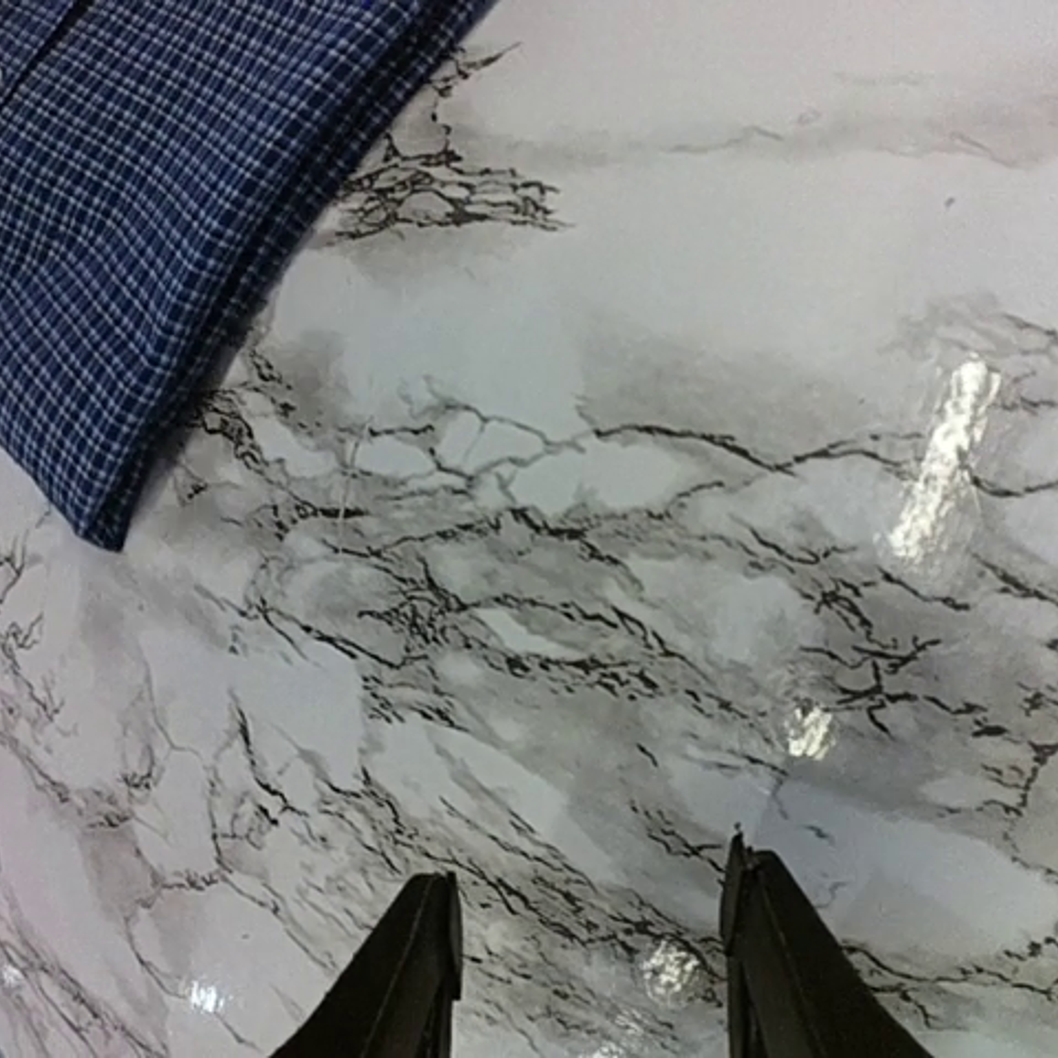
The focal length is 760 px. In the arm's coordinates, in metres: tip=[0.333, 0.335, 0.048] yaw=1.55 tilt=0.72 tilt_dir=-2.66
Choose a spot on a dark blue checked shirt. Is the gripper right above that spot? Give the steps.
Dark blue checked shirt: pixel (104, 170)
Where the gripper would land: (651, 842)
Gap right in the image: about -0.148 m
Gap up in the image: about 0.169 m
Image right, in the arm's axes = (cos(yaw), sin(yaw)) = (cos(1.55), sin(1.55)) = (0.021, 1.000)
Image up, in the arm's axes = (-sin(yaw), cos(yaw)) = (-1.000, 0.021)
Move = gap right * image right + gap up * image up = -0.148 * (0.021, 1.000) + 0.169 * (-1.000, 0.021) = (-0.172, -0.144) m
Goal = tip + move = (0.333, 0.335) + (-0.172, -0.144) = (0.161, 0.191) m
Distance to move = sqrt((-0.172)^2 + (-0.144)^2) = 0.224 m
Lined up (within 0.02 m)? 0.224 >= 0.02, so no
